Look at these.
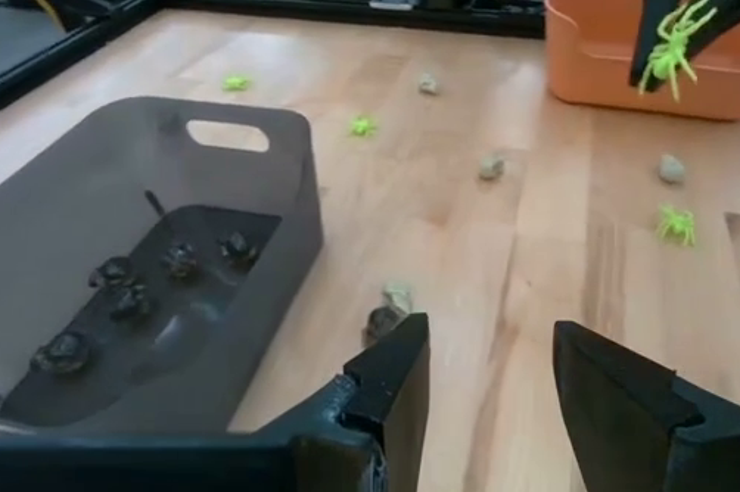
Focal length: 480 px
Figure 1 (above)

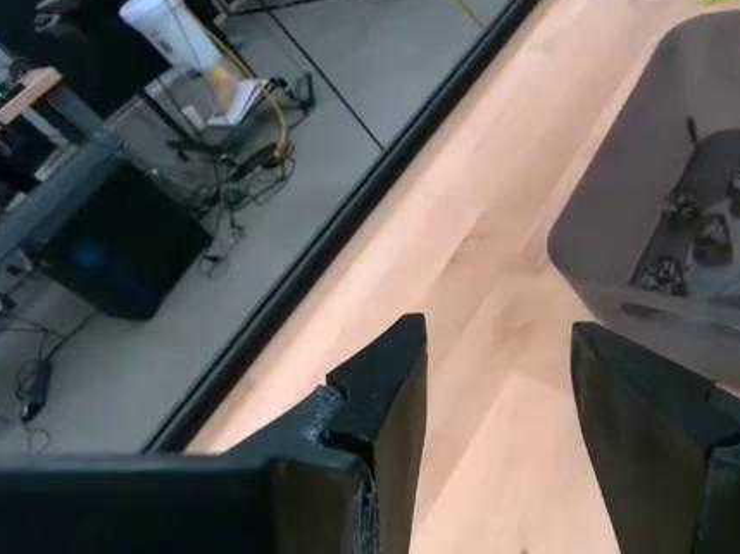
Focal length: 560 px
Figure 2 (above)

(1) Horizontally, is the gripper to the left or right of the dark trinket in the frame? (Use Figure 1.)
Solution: Right.
